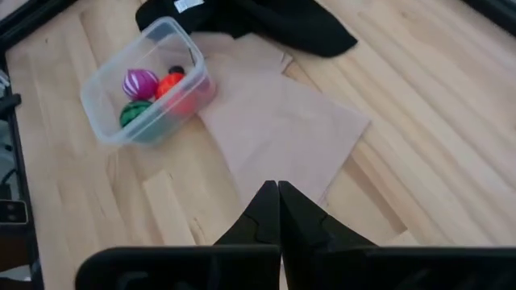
How wide must the gripper open to fit around the purple striped fruit near (x=140, y=80)? (Unit: cm) A rough figure will do. Tell me briefly.
roughly 5 cm
Kindly provide the distance between the black cloth near (x=293, y=21) and the purple striped fruit near (x=140, y=80). (Unit: cm) A rough figure will do. Tell me briefly.
Around 24 cm, point to point.
Tell me the distance from the viewpoint to the black cloth near (x=293, y=21). (Unit: cm) A rough figure will do. Tell me briefly.
Maybe 38 cm.
